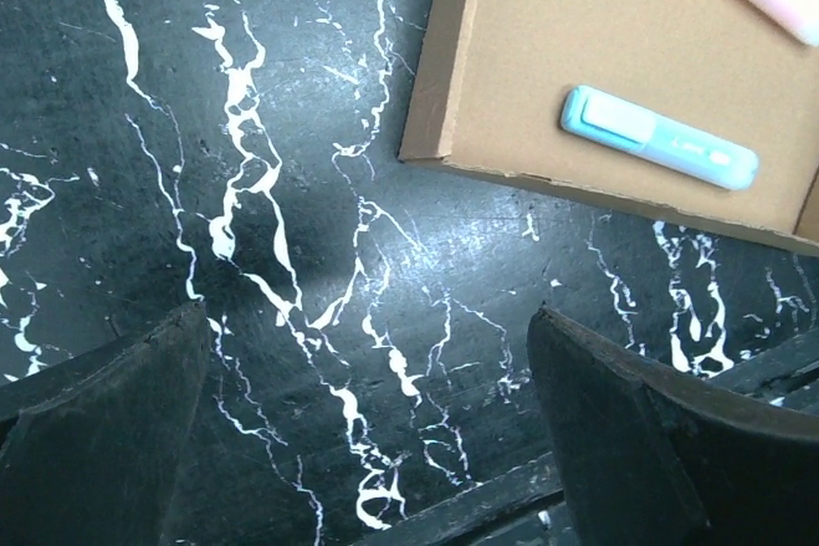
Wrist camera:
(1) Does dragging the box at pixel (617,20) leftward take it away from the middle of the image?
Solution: no
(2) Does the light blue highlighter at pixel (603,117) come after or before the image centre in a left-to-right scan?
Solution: after
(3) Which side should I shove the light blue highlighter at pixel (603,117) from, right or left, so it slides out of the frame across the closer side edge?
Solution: left
